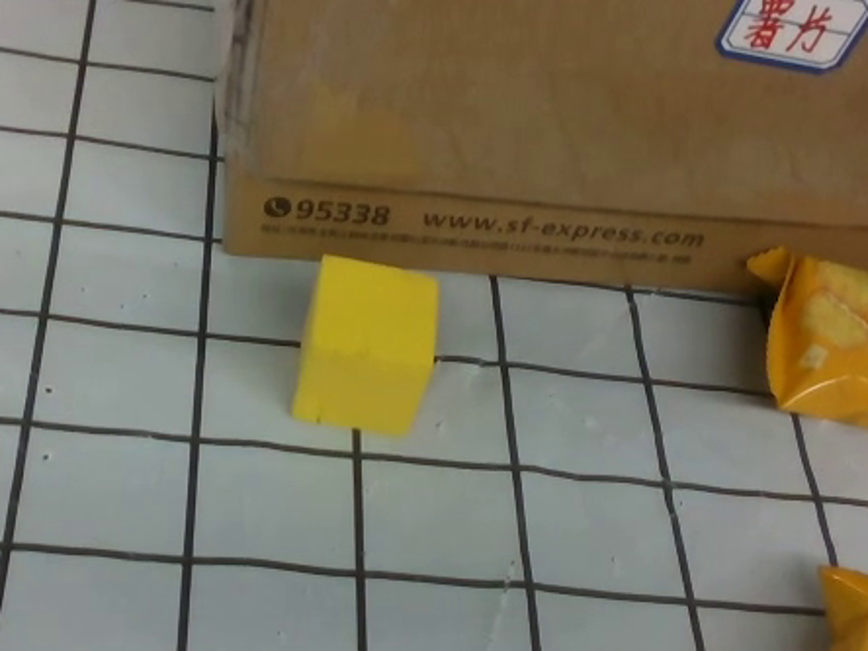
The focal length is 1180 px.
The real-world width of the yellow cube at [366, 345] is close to 1.5 inches.
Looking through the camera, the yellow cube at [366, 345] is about 13.2 inches away.
